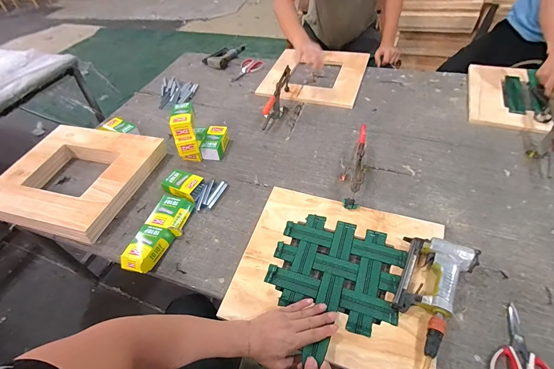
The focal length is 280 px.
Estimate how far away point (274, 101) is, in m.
1.03
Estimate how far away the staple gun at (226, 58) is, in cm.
140.8
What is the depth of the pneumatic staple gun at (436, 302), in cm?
56.8
